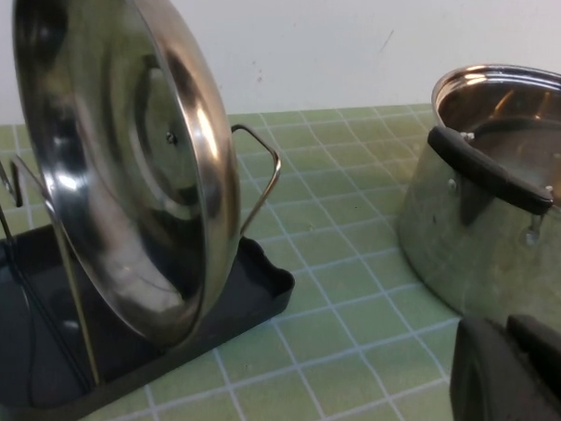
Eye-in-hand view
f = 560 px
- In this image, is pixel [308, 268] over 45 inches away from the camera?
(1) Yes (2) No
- 2
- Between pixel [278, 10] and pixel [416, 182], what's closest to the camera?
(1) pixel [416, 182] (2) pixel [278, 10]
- 1
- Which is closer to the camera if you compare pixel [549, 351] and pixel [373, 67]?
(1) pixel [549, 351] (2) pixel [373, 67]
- 1
